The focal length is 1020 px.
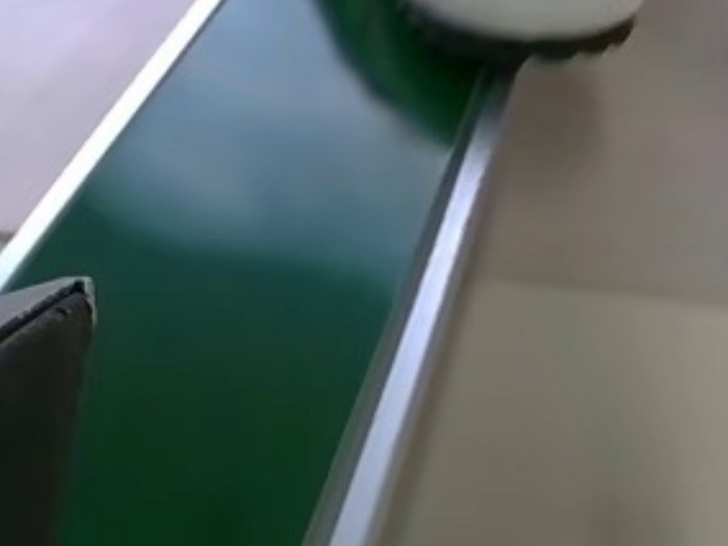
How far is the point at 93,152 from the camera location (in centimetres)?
21.8

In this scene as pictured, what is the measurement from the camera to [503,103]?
9.68 inches

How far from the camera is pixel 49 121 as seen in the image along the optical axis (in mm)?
334

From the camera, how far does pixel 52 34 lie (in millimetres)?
372

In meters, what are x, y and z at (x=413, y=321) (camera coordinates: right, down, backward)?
(0.009, 0.009, -0.182)

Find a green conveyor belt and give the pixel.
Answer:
(226, 393)

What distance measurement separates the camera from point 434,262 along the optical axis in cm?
19.6

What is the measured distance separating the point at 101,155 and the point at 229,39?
2.28 inches

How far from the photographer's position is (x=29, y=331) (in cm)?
8.4

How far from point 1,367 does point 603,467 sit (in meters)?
0.18

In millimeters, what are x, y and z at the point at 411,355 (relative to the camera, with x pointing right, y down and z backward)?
(8, 14, -176)

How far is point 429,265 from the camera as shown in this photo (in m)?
0.20

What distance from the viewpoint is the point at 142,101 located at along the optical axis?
0.767 ft

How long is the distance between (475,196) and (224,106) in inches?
2.48
